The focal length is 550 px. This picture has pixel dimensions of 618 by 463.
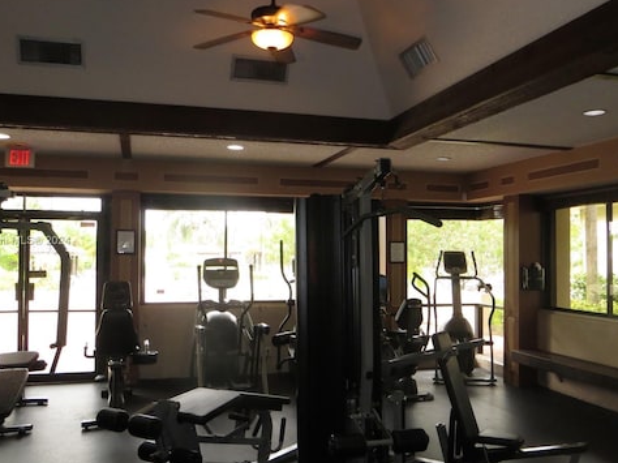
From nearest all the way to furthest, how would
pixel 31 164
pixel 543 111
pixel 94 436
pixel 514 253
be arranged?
pixel 543 111, pixel 94 436, pixel 31 164, pixel 514 253

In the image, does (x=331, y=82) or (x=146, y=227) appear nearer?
(x=331, y=82)

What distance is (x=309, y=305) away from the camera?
3.56 metres

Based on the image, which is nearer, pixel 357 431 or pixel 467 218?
pixel 357 431

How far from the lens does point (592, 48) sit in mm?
2583

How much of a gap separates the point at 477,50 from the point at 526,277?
381 cm

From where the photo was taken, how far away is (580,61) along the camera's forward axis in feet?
8.77

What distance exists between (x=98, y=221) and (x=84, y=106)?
278 cm

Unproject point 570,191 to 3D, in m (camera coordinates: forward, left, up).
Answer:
(6.05, -2.91, 0.45)

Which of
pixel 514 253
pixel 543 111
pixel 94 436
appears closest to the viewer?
pixel 543 111

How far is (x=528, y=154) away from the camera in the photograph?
18.8 feet

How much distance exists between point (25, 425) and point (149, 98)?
9.80 ft

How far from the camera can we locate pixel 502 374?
268 inches

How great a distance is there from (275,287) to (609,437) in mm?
4072

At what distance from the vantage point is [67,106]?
160 inches

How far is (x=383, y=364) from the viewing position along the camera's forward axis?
351cm

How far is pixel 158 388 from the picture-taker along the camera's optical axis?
20.6 ft

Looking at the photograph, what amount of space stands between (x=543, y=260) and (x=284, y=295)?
3228 millimetres

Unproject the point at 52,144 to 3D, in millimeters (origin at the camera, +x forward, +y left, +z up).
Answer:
(5332, 2452, 835)

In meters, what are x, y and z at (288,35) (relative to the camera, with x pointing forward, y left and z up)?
(3.11, 0.11, 1.10)

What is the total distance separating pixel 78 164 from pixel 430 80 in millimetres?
4055

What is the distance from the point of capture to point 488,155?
19.1 ft

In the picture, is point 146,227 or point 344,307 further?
point 146,227
